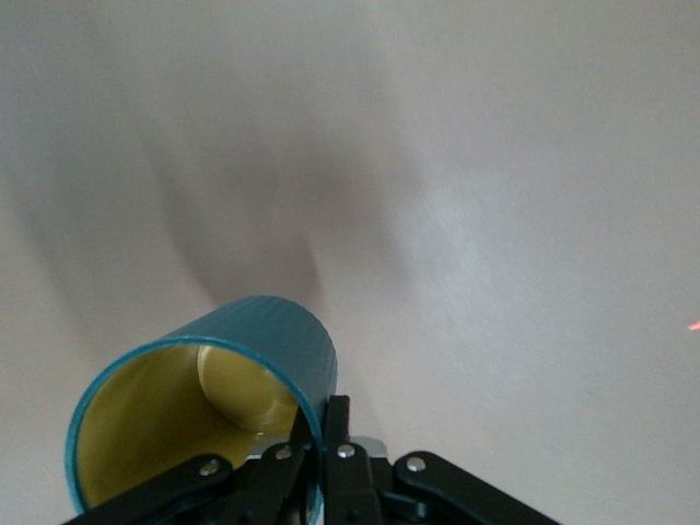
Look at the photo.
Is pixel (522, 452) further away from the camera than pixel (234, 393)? Yes
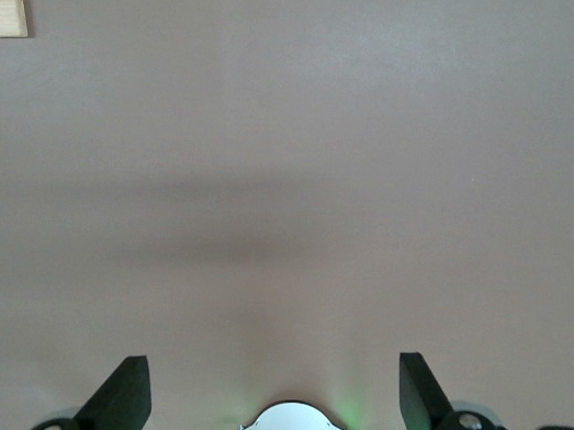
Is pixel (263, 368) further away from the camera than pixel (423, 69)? Yes
